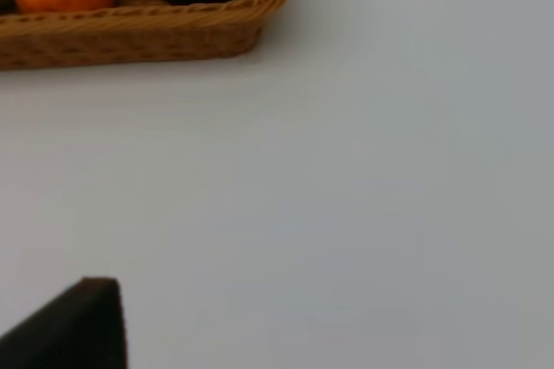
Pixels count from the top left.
After a 30in push forward along its pointing axis, is the end effector still shy of the orange-tan basket located at (218, 31)? Reply YES or NO.
Answer:
NO
Lateral offset, tool tip to the orange-tan basket located at (218, 31)? I need it in inches. Reply in plain English.
Answer:
Seen from the wrist camera, the orange-tan basket located at (218, 31) is offset from the fingertips by 3.9in left.
